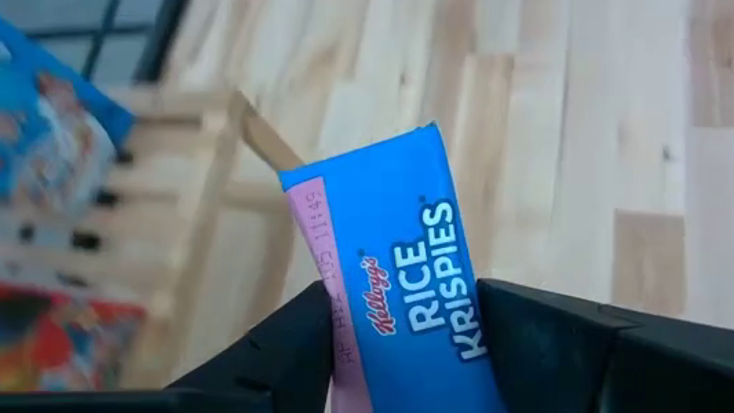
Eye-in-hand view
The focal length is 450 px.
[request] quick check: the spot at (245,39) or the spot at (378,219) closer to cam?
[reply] The spot at (378,219).
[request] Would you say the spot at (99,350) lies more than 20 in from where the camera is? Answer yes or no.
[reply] No.
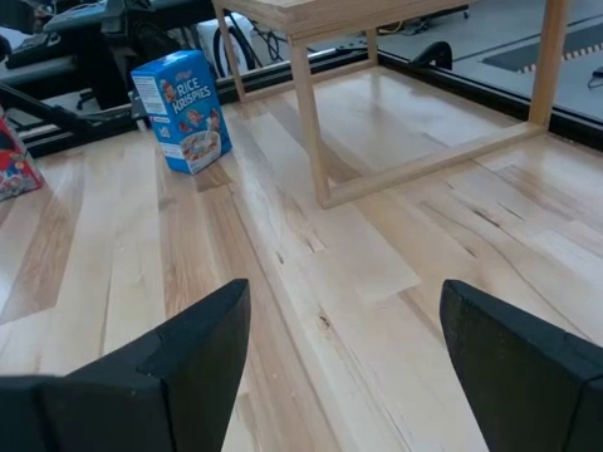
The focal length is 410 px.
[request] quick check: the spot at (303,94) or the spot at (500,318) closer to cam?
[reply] The spot at (500,318).
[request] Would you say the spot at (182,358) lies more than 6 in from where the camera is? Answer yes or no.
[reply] No.
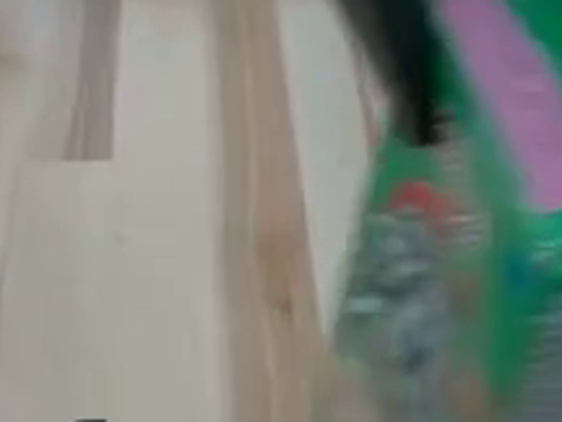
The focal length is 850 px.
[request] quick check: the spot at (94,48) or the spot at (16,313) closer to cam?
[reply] The spot at (16,313).
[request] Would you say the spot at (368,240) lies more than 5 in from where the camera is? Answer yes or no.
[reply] Yes.
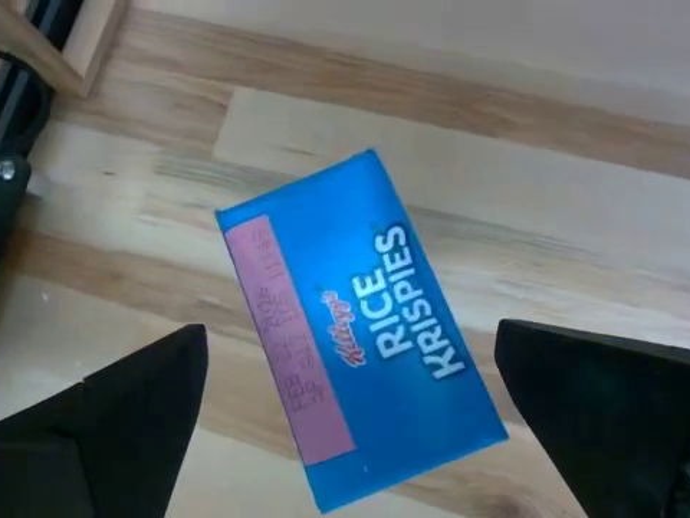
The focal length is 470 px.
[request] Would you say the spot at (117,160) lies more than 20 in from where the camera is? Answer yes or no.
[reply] No.
